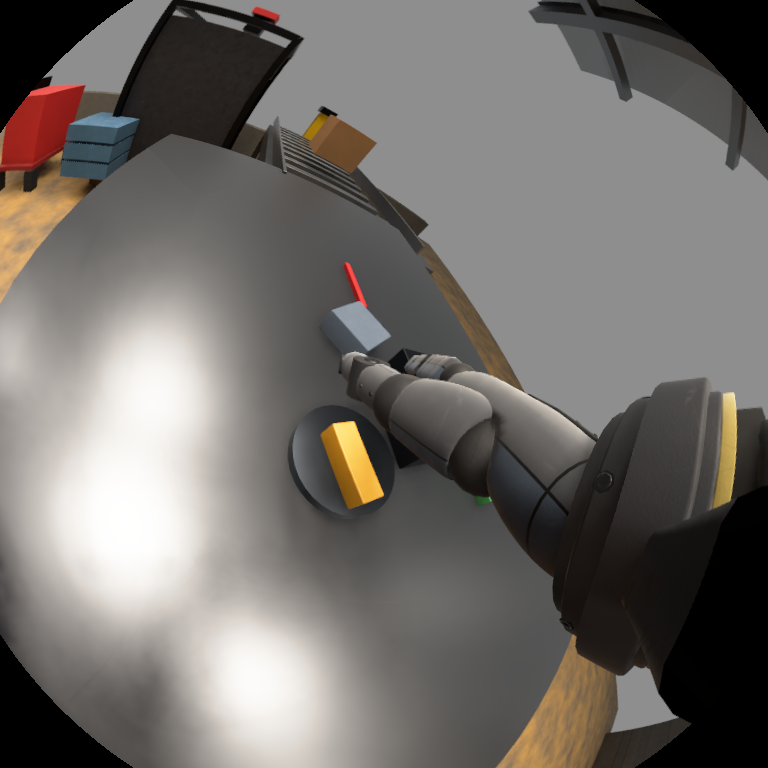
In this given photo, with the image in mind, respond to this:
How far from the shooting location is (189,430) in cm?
20.4

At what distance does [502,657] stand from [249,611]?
388 millimetres

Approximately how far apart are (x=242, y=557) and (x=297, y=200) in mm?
810

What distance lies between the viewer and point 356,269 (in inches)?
23.51

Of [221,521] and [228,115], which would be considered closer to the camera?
[221,521]

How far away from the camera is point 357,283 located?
1.750 feet

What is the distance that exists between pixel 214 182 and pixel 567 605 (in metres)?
0.765

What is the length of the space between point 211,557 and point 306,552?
0.088 metres

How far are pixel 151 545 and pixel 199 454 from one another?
0.093 metres

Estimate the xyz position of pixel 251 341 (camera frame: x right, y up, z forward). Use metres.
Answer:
(-0.160, 0.051, 0.304)

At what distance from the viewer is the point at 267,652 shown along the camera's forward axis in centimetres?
13.3

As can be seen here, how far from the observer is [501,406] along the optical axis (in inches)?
2.82

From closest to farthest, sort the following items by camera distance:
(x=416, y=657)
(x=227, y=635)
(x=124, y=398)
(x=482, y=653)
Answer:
(x=227, y=635)
(x=124, y=398)
(x=416, y=657)
(x=482, y=653)

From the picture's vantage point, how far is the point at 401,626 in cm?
21.6

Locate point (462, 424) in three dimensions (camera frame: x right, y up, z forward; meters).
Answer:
(0.021, -0.011, 0.072)

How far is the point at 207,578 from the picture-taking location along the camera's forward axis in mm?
146

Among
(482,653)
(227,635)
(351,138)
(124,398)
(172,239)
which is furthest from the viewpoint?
(351,138)

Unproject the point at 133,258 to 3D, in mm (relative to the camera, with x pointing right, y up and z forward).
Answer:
(-326, 164, 227)

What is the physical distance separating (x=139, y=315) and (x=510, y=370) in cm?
485.5

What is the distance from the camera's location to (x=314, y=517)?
0.241m

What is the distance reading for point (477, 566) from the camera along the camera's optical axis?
0.334 metres

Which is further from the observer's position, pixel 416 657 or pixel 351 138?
pixel 351 138

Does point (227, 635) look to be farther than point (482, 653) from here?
No
